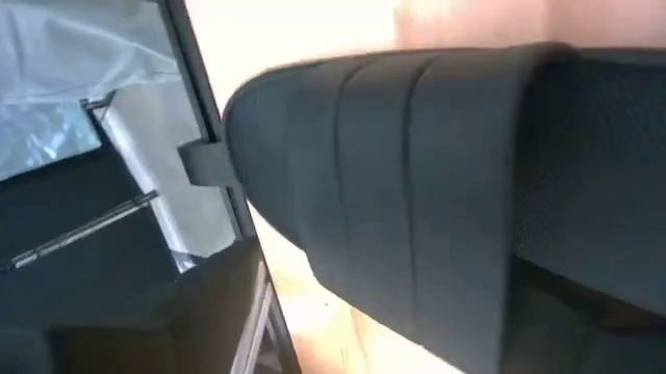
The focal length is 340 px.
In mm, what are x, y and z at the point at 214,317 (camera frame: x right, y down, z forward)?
(-25, 28, 73)

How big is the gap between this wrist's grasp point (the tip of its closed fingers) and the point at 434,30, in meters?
0.077

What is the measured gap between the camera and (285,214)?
138 millimetres

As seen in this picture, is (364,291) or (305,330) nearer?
(364,291)

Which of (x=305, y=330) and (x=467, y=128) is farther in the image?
(x=305, y=330)

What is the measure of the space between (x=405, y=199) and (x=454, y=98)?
0.091ft

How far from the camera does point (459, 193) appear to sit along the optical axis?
78mm

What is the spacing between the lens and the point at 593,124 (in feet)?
0.261

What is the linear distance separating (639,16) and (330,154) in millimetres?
90

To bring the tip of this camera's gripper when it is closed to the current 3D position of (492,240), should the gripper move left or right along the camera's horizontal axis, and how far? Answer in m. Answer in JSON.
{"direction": "right", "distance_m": 0.027}

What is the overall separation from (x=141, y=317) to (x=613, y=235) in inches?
4.31

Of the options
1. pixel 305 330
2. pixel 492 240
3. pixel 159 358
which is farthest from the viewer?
pixel 305 330

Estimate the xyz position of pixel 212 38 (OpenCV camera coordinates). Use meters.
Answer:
(-0.058, -0.073, 0.163)

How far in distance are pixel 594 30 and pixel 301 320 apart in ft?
0.679

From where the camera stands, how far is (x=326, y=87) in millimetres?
102

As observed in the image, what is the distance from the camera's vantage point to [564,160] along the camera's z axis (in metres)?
0.085

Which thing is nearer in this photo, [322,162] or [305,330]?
[322,162]

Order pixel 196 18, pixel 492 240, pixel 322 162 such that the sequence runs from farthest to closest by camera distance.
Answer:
pixel 196 18, pixel 322 162, pixel 492 240

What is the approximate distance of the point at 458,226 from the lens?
0.081 meters

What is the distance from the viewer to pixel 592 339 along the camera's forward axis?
0.193 ft

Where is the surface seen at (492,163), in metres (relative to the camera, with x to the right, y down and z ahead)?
(0.034, -0.005, 0.071)

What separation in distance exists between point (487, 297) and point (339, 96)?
0.221ft

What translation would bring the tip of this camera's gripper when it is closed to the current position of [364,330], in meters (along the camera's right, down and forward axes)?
(0.009, 0.064, 0.085)

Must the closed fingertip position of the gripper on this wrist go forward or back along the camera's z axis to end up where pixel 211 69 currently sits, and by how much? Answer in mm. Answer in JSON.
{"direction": "forward", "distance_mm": 62}

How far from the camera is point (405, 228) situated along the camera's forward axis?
90mm

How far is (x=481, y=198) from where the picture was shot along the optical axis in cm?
7.5

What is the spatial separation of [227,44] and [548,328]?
0.537 feet
